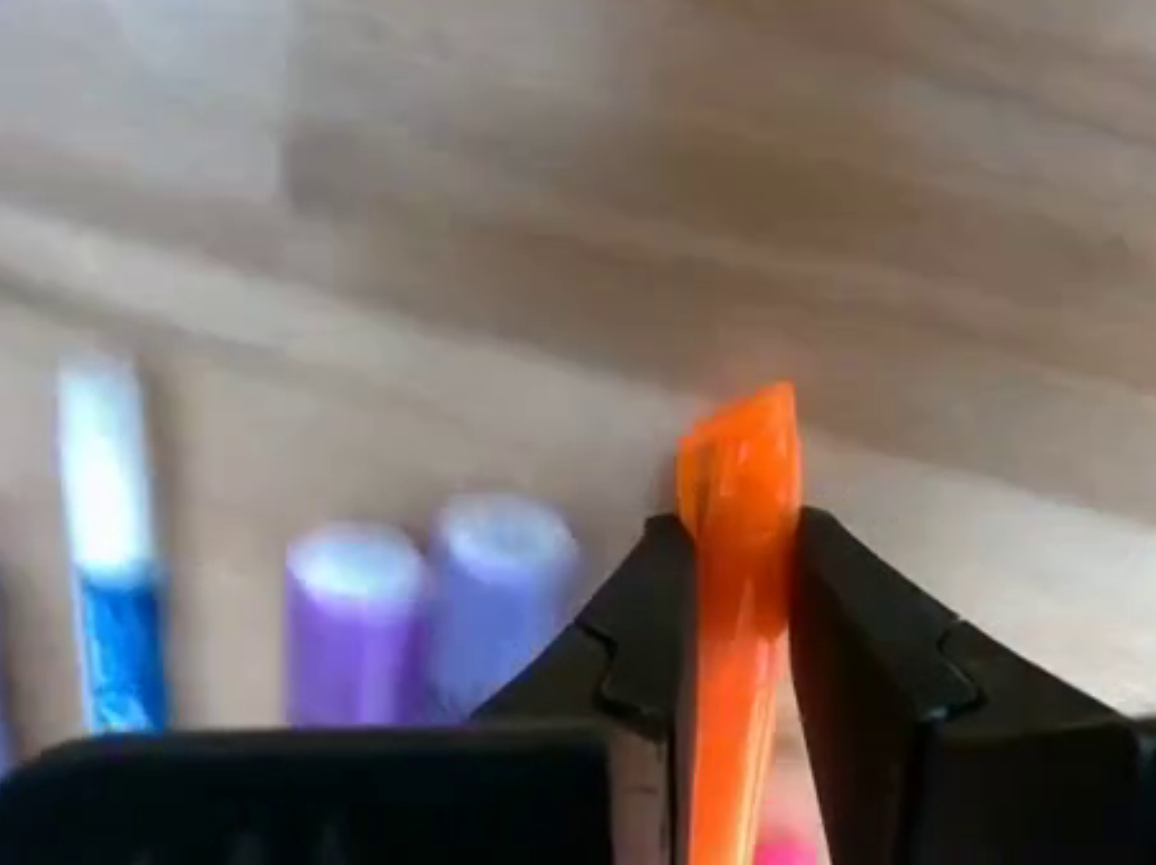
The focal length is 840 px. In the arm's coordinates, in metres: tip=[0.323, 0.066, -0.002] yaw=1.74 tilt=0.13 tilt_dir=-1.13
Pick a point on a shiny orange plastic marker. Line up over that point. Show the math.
Shiny orange plastic marker: pixel (741, 445)
Going straight down, the gripper lands at: (739, 551)
Error right in the picture ≈ 0.000 m
Error up in the picture ≈ 0.015 m
Picture right, in the arm's axes = (cos(yaw), sin(yaw)) = (cos(1.74), sin(1.74)) = (-0.168, 0.986)
Picture up, in the arm's axes = (-sin(yaw), cos(yaw)) = (-0.986, -0.168)
Move = error right * picture right + error up * picture up = 0.000 * (-0.168, 0.986) + 0.015 * (-0.986, -0.168) = (-0.015, -0.003) m
Target = tip + move = (0.323, 0.066) + (-0.015, -0.003) = (0.308, 0.063) m
Length of the move = sqrt((-0.015)^2 + (-0.003)^2) = 0.015 m
Lined up before moving (within 0.02 m)? 0.015 < 0.02, so yes
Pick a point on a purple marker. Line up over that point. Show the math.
Purple marker: pixel (355, 570)
Going straight down, the gripper lands at: (739, 551)
Error right in the picture ≈ -0.049 m
Error up in the picture ≈ -0.002 m
Picture right, in the arm's axes = (cos(yaw), sin(yaw)) = (cos(1.74), sin(1.74)) = (-0.168, 0.986)
Picture up, in the arm's axes = (-sin(yaw), cos(yaw)) = (-0.986, -0.168)
Move = error right * picture right + error up * picture up = -0.049 * (-0.168, 0.986) + (-0.002) * (-0.986, -0.168) = (0.010, -0.048) m
Target = tip + move = (0.323, 0.066) + (0.010, -0.048) = (0.333, 0.018) m
Length of the move = sqrt(0.010^2 + (-0.048)^2) = 0.049 m
Lined up before moving (within 0.02 m)? 0.049 >= 0.02, so no
